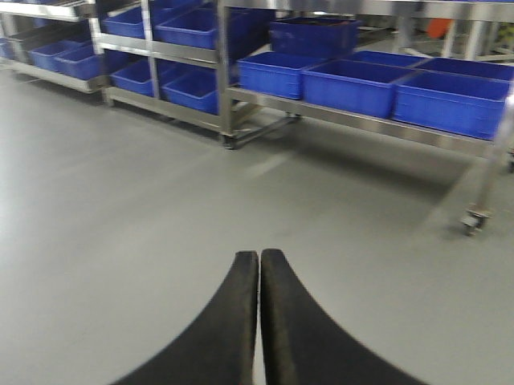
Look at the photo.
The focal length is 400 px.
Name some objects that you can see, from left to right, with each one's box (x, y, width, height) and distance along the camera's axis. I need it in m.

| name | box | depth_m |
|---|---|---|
| blue plastic bin | [30, 41, 50, 30] | 3.516 |
| blue plastic bin | [56, 46, 72, 34] | 3.197 |
| metal shelving rack | [91, 0, 168, 132] | 2.714 |
| blue plastic bin | [103, 0, 98, 38] | 2.771 |
| blue plastic bin | [111, 59, 79, 37] | 3.221 |
| blue plastic bin | [156, 8, 93, 41] | 2.777 |
| blue plastic bin | [162, 69, 56, 45] | 2.974 |
| blue plastic bin | [238, 52, 85, 47] | 2.178 |
| blue plastic bin | [270, 18, 91, 41] | 2.275 |
| blue plastic bin | [304, 60, 111, 58] | 1.864 |
| blue plastic bin | [345, 51, 82, 16] | 2.414 |
| blue plastic bin | [394, 72, 115, 68] | 1.606 |
| blue plastic bin | [417, 58, 97, 23] | 2.115 |

